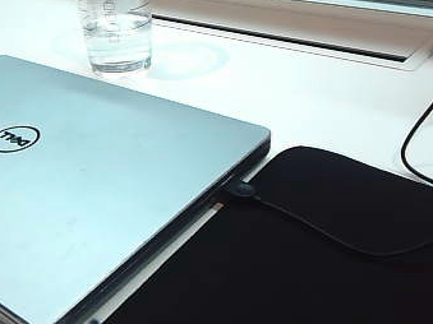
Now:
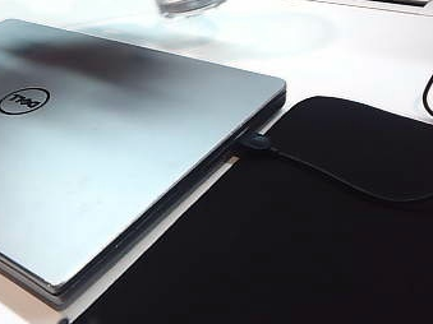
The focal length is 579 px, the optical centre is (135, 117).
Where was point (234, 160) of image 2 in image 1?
[219, 206]
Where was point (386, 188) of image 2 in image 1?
[365, 241]
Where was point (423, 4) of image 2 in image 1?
[402, 59]
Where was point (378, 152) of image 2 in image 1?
[358, 205]
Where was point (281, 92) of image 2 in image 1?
[266, 141]
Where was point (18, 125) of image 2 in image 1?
[8, 163]
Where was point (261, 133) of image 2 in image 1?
[245, 180]
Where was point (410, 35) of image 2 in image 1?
[390, 89]
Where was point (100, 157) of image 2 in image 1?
[88, 199]
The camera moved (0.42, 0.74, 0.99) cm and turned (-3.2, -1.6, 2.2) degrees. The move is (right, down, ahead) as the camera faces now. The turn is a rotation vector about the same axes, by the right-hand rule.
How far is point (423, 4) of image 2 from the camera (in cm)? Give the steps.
Same point in image 1: (402, 59)
Lens distortion: small
Corrected for the turn = (402, 59) rotated by (3.2, 1.6, -2.2) degrees = (421, 14)
Shift in y = 14 - 4 = 10 px
Pixels from centre = 14 - 117 = -103 px
Depth = (focal length · move down - pixels from centre · move ahead) / shift = (579 · 0.74 - (-103) · 0.99) / 10 = (428.46 - (-101.97)) / 10 = 530.43 / 10 = 53.0 cm
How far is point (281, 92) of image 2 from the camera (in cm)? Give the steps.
Same point in image 1: (266, 141)
Lens distortion: small
Corrected for the turn = (266, 141) rotated by (3.2, 1.6, -2.2) degrees = (283, 103)
Shift in y = 103 - 92 = 11 px
Pixels from centre = 103 - 117 = -14 px
Depth = (focal length · move down - pixels from centre · move ahead) / shift = (579 · 0.74 - (-14) · 0.99) / 11 = (428.46 - (-13.86)) / 11 = 442.32 / 11 = 40.2 cm
